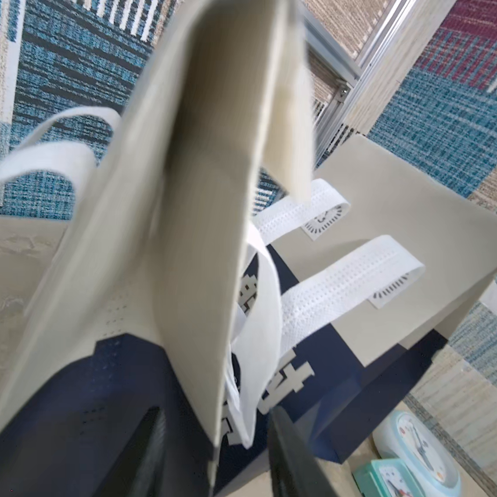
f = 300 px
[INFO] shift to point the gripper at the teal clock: right 18.0 cm / down 26.0 cm
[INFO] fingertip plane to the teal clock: 11.5 cm
